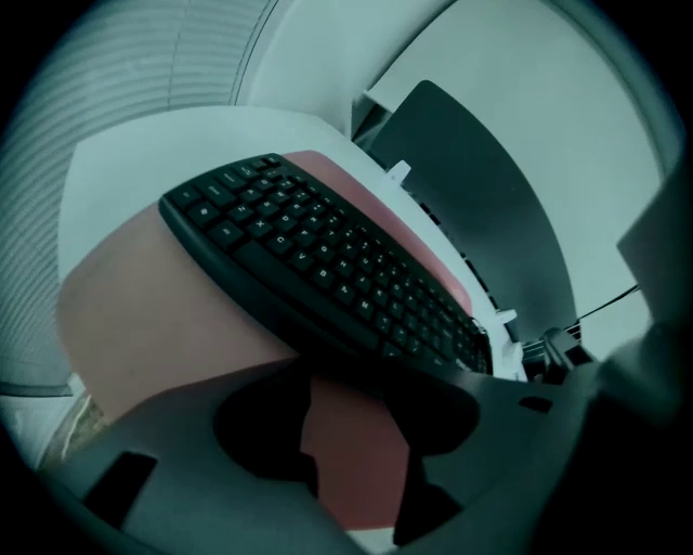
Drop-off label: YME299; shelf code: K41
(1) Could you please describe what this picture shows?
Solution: A wide-angle view past a dark gripper shows a black keyboard on a reddish mat on a white desk, with a dark panel behind it.
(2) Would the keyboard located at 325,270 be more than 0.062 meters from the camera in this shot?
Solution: yes
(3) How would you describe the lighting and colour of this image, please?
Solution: Dim, with a bluish-green tint
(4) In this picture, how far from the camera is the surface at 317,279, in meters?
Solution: 0.102 meters
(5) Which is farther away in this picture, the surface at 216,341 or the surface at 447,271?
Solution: the surface at 447,271
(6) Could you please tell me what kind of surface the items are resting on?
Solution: A white desk with a reddish mat
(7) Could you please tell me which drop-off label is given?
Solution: YME299
